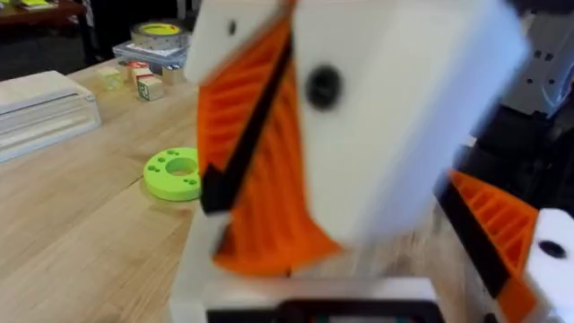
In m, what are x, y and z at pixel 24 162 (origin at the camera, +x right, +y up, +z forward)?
(-0.326, 0.002, 0.409)

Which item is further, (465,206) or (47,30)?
(47,30)

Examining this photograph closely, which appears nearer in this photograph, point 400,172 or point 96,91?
point 400,172

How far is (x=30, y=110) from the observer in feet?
1.425

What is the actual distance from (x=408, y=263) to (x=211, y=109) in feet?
0.987

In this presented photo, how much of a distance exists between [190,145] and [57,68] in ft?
8.701

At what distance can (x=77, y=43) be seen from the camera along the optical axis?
292.9 centimetres

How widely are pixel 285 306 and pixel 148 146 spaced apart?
1.409 ft

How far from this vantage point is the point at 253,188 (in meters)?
0.116

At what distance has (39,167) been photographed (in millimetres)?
406

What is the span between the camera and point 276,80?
4.55 inches

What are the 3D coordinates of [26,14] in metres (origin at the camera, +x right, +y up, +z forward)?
(-0.935, 0.543, 1.183)

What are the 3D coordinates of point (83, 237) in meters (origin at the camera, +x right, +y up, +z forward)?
(-0.204, -0.074, 0.332)

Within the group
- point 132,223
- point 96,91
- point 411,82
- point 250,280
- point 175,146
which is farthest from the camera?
point 96,91

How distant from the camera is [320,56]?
3.26 inches

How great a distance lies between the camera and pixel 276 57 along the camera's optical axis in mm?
115

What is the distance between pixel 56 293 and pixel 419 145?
0.328 metres

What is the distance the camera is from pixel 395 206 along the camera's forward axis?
0.090 m

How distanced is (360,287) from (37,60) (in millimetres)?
3251

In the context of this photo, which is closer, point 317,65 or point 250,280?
point 317,65

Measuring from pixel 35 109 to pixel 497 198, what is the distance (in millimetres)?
528

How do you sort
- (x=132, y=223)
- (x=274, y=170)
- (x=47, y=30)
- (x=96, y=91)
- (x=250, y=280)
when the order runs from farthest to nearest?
(x=47, y=30)
(x=96, y=91)
(x=132, y=223)
(x=250, y=280)
(x=274, y=170)

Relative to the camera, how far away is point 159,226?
0.355 meters
